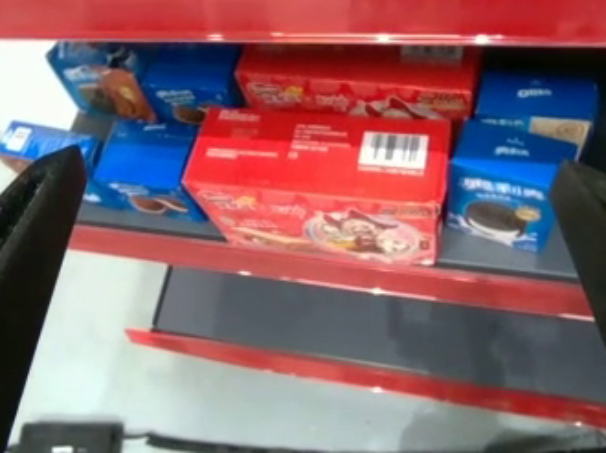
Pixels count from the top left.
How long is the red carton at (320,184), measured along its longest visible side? 23.7 centimeters.
